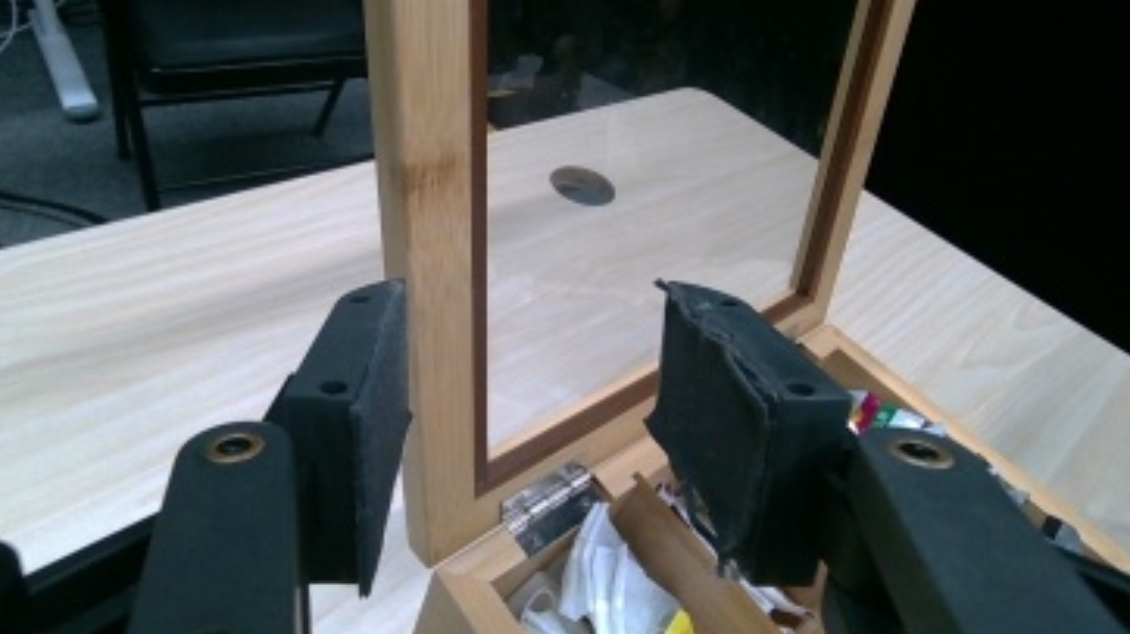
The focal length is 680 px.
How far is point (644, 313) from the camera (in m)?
0.240
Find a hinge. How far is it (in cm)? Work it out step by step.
Pixel: (547, 507)
Edges: (538, 484), (565, 530)
Span in the image = √((565 − 538)² + (530 − 484)²) = 53 px
Actual span ≈ 1.7 cm
Distance from the camera = focal length × actual span ÷ span in the image = 680 × 1.7 ÷ 53 = 21.8 cm
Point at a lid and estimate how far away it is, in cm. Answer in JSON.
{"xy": [666, 176], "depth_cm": 21.4}
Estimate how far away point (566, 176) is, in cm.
18.2
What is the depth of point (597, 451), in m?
0.235
